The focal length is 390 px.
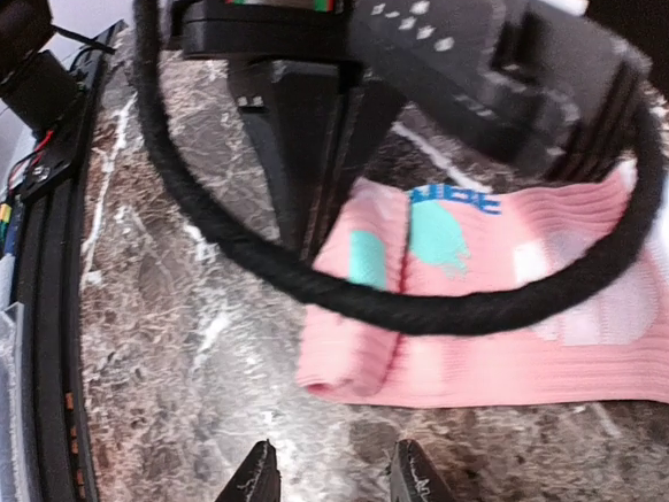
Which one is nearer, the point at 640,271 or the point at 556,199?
the point at 640,271

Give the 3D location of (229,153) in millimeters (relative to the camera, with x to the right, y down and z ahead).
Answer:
(-58, -54, 209)

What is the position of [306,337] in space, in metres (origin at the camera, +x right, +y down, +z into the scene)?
(-0.009, 0.027, 0.123)

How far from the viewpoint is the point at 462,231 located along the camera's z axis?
13.6cm

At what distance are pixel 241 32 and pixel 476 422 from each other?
13.5 centimetres

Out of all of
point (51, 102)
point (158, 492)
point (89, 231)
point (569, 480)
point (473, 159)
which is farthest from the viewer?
point (51, 102)

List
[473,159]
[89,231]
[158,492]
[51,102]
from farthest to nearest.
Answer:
1. [51,102]
2. [89,231]
3. [473,159]
4. [158,492]

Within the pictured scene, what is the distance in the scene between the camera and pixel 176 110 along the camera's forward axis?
0.248 m

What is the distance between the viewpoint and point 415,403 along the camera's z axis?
0.119m

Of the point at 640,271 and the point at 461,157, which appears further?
the point at 461,157

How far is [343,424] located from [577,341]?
0.277ft

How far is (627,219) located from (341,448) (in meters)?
0.113

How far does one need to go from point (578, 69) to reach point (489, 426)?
11.2 cm

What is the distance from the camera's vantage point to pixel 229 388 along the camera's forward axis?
14.4cm

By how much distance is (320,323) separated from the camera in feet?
0.405

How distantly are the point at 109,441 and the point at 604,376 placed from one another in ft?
0.657

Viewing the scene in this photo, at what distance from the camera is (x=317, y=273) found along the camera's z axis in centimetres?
6.4

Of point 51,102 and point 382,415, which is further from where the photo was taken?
point 51,102

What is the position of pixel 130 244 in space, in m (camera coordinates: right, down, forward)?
(-0.112, -0.004, 0.197)

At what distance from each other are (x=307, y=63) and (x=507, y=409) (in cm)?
12.4

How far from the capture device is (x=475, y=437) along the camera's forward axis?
0.377 ft

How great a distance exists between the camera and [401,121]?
18.7cm

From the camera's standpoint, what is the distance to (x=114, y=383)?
0.159 m
